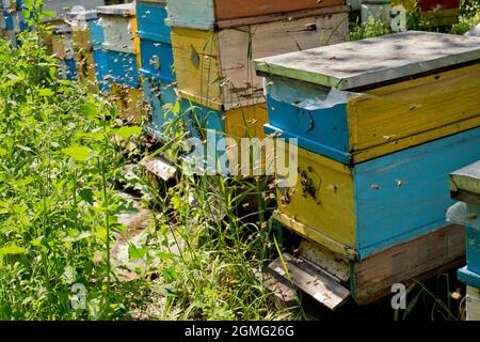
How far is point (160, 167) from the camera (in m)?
4.430
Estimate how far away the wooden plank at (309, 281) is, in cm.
282.4
